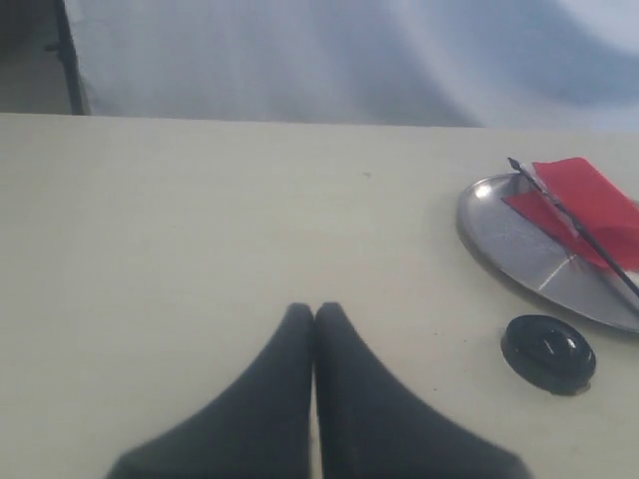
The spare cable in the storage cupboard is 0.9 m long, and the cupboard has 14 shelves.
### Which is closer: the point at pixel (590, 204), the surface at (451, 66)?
point at pixel (590, 204)

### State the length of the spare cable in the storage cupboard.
The spare cable is 0.9 m long.

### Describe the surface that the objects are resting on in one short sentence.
The objects are on a smooth, pale cream-coloured table.

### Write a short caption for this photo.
Items on a pale tabletop

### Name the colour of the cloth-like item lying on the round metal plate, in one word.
Red

